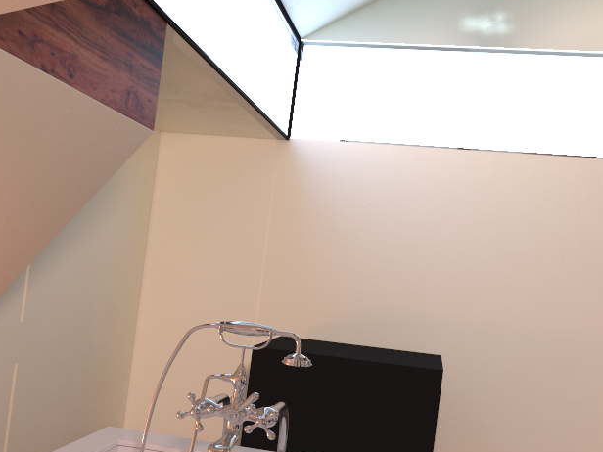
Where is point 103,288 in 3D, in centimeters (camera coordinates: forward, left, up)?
(465, 108, -34)

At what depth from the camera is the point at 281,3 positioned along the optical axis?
4.57 metres

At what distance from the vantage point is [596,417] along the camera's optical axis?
4878 millimetres

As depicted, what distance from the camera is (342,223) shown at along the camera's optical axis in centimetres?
514

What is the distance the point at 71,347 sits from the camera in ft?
14.2

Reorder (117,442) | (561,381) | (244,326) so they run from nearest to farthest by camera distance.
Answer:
(244,326)
(117,442)
(561,381)

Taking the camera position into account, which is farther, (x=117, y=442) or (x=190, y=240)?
(x=190, y=240)

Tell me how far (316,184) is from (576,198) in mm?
1441

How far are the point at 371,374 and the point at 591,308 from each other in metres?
1.60

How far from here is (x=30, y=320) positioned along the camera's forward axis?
12.5 feet

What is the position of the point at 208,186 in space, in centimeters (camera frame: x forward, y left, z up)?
(527, 57, 24)

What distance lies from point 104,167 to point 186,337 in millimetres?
837

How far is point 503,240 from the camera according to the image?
4998 mm

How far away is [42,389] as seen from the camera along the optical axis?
13.2ft

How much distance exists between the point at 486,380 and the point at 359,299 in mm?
833

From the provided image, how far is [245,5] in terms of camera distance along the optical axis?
4.02 meters

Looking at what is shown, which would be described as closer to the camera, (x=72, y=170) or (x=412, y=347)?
(x=72, y=170)

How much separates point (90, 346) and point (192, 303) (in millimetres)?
834

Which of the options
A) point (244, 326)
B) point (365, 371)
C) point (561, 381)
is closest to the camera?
point (244, 326)

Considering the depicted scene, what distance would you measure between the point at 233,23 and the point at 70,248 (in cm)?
133

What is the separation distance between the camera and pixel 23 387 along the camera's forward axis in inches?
150

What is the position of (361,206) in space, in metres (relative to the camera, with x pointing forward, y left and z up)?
(5.13, -0.35, 0.11)

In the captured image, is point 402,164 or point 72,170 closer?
point 72,170
